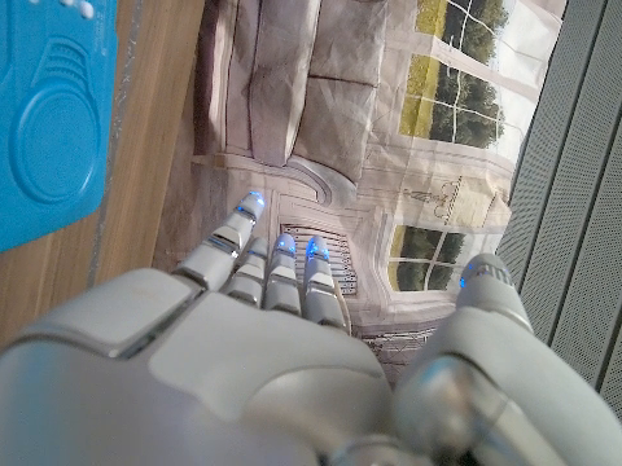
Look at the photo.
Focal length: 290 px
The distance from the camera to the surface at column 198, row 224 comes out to 0.560 m.
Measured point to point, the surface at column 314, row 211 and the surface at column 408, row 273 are 0.299 m apart.
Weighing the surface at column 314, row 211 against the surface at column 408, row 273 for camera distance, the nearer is the surface at column 314, row 211.
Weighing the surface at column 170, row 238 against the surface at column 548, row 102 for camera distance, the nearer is the surface at column 170, row 238.
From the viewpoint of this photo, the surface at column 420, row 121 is 0.624 m away.
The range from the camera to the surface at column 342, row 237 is 0.666 m.
